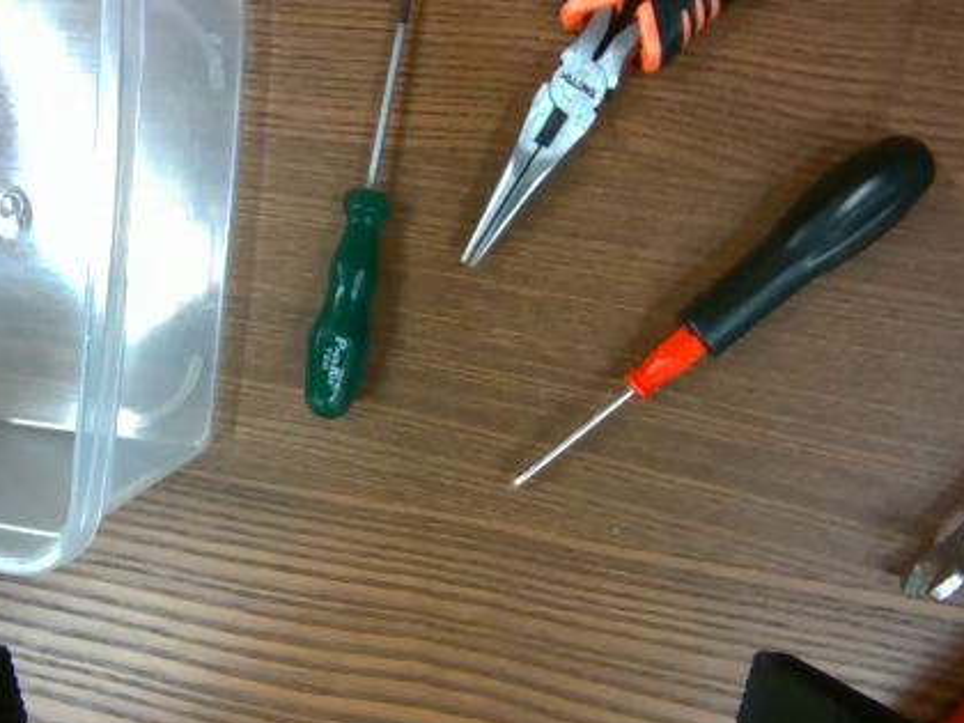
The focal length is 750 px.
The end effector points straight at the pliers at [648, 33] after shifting 8 cm to the right and 8 cm up.
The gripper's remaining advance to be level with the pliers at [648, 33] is 16 cm.
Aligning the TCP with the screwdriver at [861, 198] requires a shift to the right.
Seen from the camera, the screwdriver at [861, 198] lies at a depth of 20 cm.
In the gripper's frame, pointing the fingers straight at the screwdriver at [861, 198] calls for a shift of 13 cm to the right and 4 cm up.
